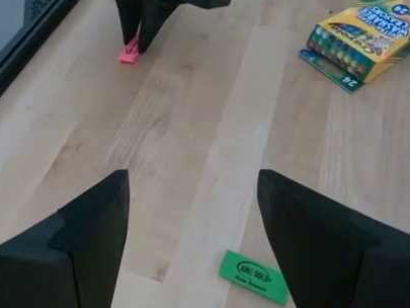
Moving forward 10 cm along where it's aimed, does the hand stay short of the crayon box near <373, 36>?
yes

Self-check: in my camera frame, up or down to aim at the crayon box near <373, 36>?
up

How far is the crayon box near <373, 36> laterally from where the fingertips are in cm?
right 19.4 cm

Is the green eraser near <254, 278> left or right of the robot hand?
right

